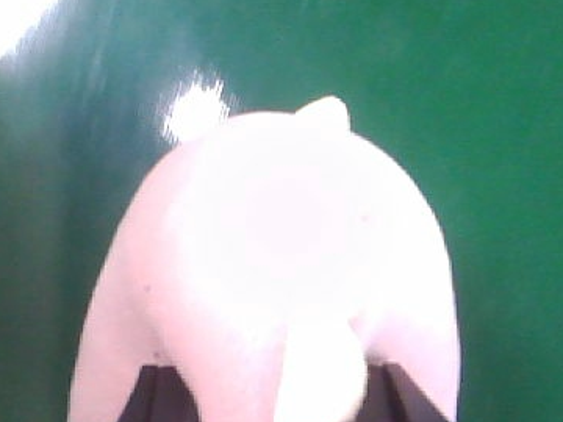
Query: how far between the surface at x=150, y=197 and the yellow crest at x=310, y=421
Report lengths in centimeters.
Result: 4.2 centimeters
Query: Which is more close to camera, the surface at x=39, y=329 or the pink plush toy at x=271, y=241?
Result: the pink plush toy at x=271, y=241
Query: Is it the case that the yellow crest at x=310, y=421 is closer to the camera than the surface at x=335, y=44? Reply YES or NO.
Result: YES
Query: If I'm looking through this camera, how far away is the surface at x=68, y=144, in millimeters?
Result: 193 millimeters
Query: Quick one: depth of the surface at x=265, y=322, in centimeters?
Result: 10.0 centimeters
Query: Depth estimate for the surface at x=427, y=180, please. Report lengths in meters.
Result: 0.191 meters
